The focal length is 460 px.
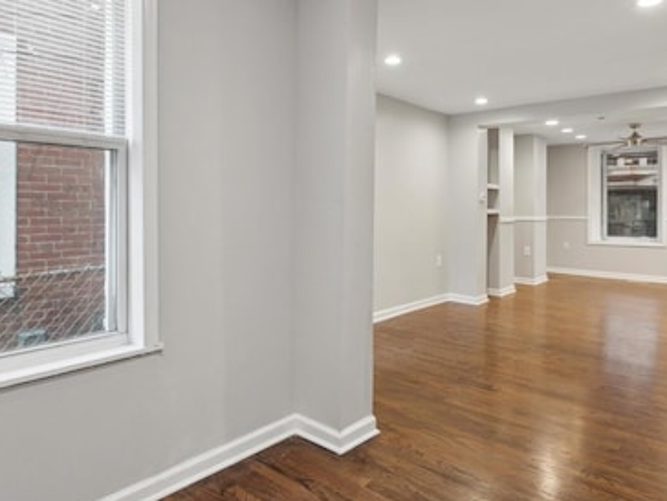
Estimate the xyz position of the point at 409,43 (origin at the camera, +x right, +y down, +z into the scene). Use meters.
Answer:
(0.62, -1.67, 3.56)

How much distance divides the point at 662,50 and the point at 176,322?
4136 mm

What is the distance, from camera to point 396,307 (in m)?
5.61

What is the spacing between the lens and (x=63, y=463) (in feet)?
6.26

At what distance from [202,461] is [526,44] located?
3620mm

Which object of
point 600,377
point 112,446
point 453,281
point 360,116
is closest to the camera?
point 112,446

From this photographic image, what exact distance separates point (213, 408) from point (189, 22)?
6.09 feet

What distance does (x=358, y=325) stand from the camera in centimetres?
259

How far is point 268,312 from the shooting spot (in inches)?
103

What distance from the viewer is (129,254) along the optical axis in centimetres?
209

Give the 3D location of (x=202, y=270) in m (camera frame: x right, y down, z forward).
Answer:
(-0.62, 0.09, 2.29)

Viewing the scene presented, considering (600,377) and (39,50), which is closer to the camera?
(39,50)

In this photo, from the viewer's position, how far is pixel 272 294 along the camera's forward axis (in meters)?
2.63

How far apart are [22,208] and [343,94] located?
4.95 feet

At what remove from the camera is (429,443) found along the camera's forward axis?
2636 mm

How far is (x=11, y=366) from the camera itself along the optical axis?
1831 millimetres

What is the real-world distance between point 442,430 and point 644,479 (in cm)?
99

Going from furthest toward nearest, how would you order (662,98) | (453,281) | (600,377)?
(453,281) → (662,98) → (600,377)

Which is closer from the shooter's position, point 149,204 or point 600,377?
point 149,204

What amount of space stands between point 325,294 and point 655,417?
221 cm

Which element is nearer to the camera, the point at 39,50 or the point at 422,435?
the point at 39,50

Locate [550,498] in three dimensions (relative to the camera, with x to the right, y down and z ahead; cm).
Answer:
(97, 109, 213)

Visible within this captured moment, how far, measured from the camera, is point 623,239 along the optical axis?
27.1 ft
